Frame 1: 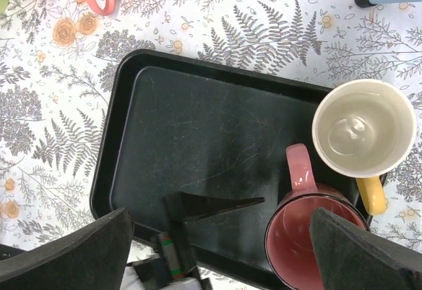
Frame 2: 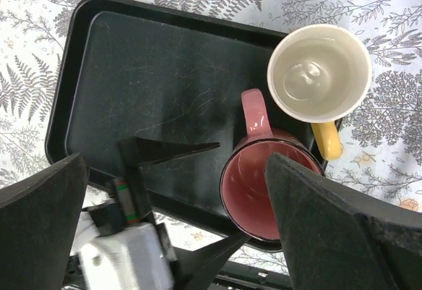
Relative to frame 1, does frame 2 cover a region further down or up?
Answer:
Down
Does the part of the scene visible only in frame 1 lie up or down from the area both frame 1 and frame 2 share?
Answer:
Up
